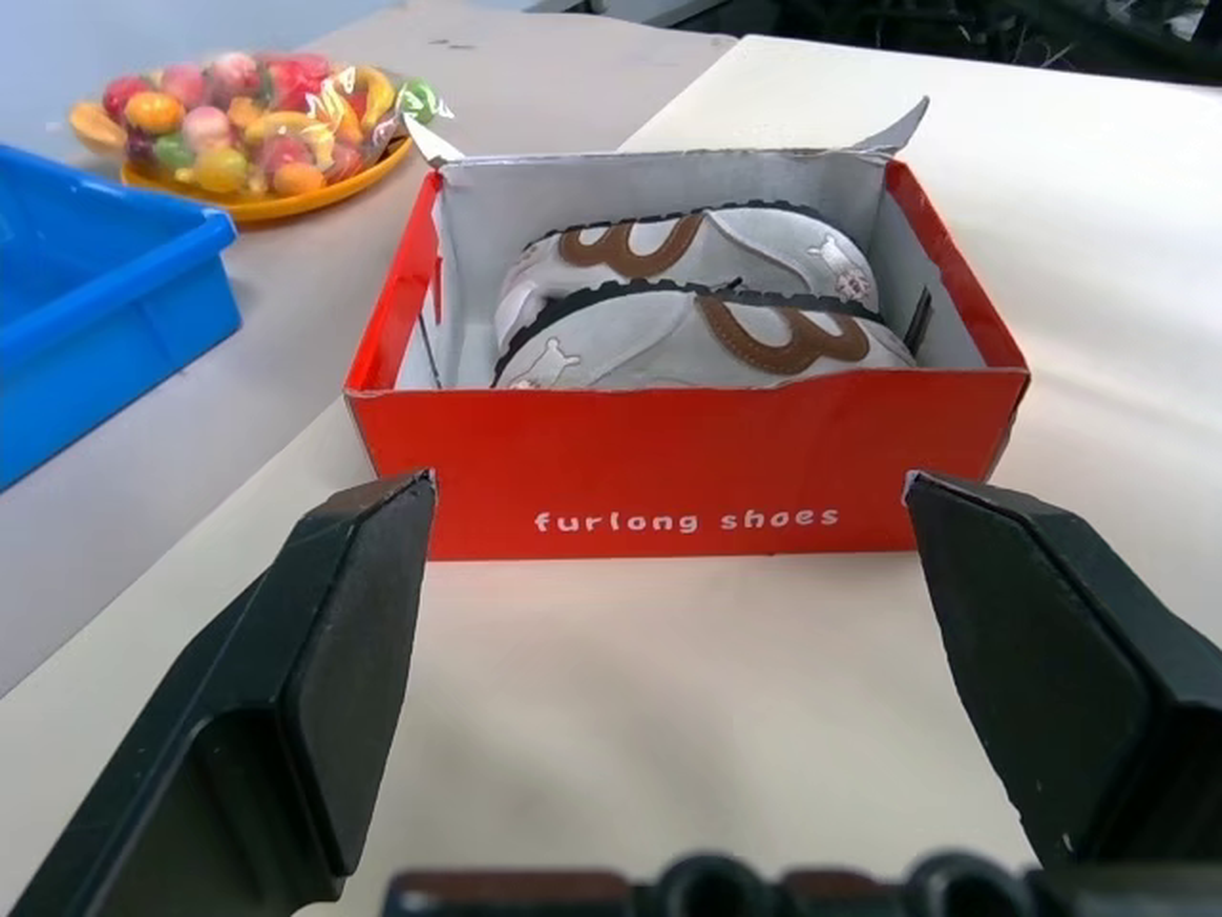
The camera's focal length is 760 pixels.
If the robot picked up the shoe at column 757, row 247 and carried it over to the box at column 770, row 497, would it move up or down in the image?

Down.

Given a 30cm finger opening, is the box at column 770, row 497 too wide? True or false?

False.

